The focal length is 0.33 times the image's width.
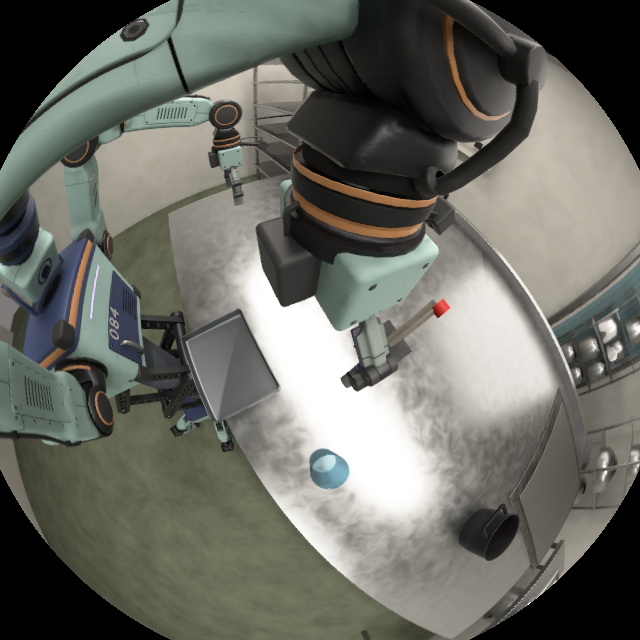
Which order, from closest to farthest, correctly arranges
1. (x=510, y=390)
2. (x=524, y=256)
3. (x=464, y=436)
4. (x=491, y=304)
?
(x=464, y=436), (x=510, y=390), (x=491, y=304), (x=524, y=256)

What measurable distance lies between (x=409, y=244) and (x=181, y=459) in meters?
1.735

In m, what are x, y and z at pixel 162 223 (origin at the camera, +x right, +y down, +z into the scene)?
(-2.014, -1.234, 2.000)

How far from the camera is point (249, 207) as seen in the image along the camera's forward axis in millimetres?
900

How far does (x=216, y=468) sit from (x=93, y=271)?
1.396m

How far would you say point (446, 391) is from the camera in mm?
611

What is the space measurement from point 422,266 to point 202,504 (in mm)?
1782

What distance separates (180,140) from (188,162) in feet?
1.167

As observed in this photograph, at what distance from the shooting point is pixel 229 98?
53.79 inches

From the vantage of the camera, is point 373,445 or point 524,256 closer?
point 373,445

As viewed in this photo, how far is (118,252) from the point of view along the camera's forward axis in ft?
5.743

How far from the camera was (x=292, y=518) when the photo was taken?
40.1 centimetres

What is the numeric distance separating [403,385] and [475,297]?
607 millimetres

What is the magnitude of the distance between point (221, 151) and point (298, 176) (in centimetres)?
44.7

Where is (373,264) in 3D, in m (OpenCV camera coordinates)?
(0.020, -0.020, 0.074)

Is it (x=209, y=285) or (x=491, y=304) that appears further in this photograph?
(x=491, y=304)

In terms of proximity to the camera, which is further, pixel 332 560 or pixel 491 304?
pixel 491 304

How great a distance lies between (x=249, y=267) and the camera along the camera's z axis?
0.738m

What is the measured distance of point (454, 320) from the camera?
742 mm

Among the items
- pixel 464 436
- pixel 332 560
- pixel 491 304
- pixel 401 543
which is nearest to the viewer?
pixel 332 560

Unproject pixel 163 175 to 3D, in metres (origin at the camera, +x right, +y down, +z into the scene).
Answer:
(-2.019, -1.864, 1.760)

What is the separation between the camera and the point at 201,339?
0.597m

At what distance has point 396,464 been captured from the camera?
49.7 centimetres
